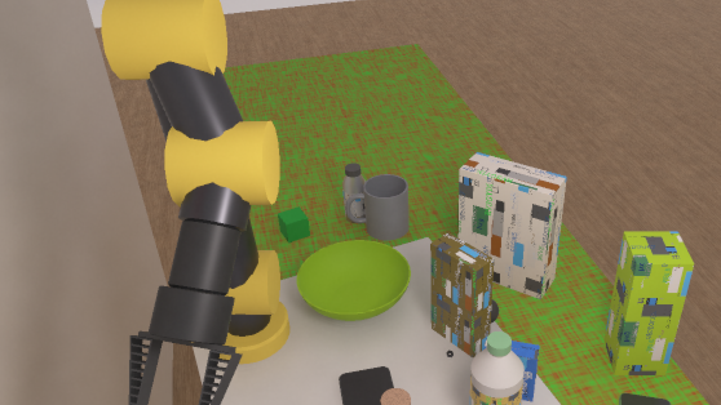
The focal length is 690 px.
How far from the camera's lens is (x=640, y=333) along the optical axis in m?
0.929

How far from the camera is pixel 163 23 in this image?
0.714m

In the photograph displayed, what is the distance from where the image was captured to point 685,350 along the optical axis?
6.930 ft

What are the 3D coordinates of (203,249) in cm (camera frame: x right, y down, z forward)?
(-16.3, 4.9, 73.5)

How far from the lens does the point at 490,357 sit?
83.8cm

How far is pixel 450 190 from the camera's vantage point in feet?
4.637

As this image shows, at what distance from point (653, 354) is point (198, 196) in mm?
660

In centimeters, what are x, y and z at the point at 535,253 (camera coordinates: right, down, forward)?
(28.0, 8.2, 107.9)

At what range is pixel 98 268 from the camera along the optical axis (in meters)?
1.496

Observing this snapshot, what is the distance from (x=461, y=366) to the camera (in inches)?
40.00

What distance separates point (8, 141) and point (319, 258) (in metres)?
0.508

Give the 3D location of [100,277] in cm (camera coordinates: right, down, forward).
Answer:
(-54.2, 15.8, 149.3)

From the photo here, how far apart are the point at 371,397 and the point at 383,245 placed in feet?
0.979

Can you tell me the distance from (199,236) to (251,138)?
0.382 ft

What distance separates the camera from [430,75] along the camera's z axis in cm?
190.2

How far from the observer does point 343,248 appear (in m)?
1.208
